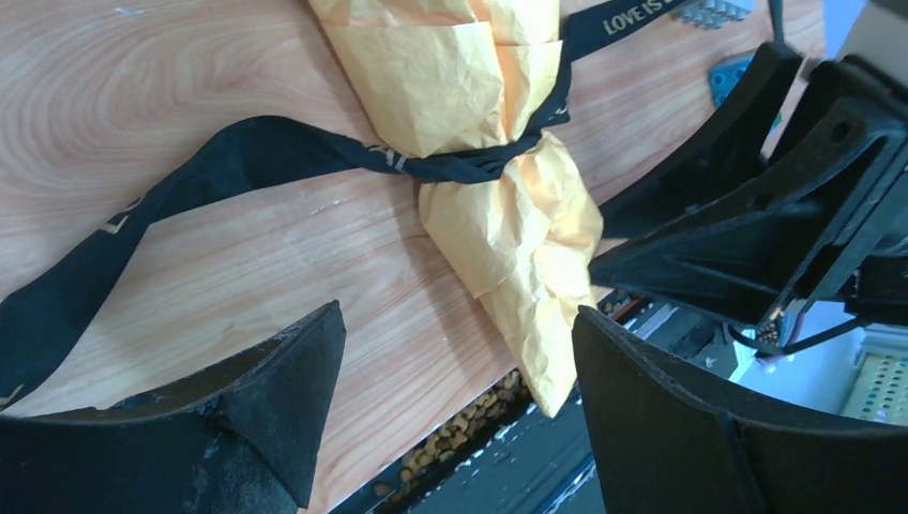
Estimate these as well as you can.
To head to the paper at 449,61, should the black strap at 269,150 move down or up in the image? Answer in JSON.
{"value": "up"}
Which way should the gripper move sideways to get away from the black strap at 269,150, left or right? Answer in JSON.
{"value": "right"}
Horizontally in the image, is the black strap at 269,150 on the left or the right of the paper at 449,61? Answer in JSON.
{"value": "left"}
